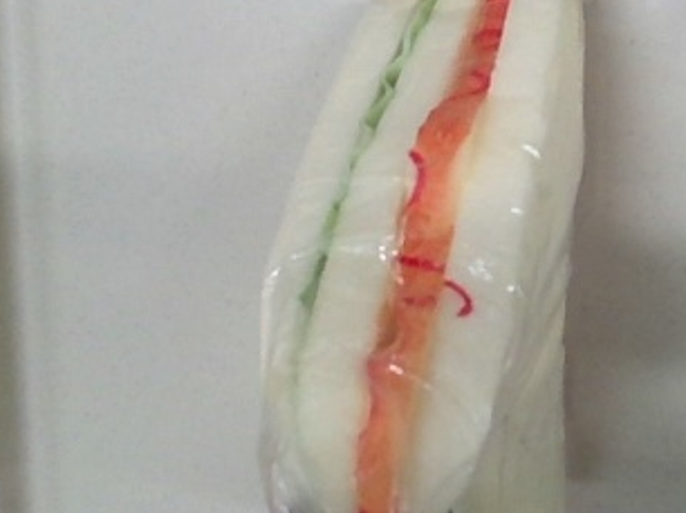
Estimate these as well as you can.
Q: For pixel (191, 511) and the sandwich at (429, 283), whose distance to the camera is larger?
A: pixel (191, 511)
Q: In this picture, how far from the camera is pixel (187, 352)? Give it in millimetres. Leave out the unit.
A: 271
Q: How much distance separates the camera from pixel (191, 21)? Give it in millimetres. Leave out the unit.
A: 249
